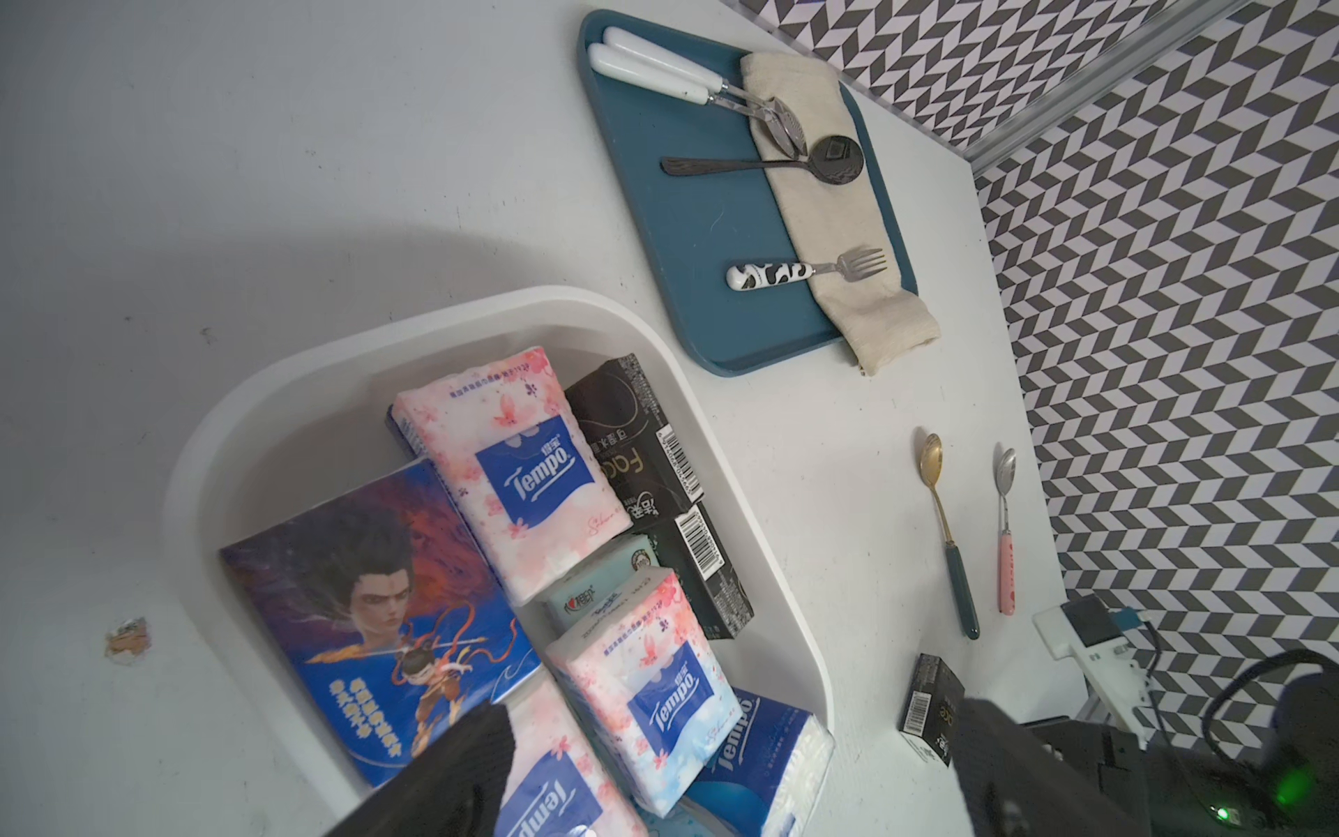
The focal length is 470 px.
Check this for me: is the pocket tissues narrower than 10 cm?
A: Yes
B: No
A
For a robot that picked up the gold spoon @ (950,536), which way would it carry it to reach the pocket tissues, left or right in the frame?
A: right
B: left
B
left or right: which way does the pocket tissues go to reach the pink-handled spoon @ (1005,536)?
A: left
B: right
B
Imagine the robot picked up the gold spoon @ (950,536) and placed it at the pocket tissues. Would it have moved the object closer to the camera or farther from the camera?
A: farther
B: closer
B
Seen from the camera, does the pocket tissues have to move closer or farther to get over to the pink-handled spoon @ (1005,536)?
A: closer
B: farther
B
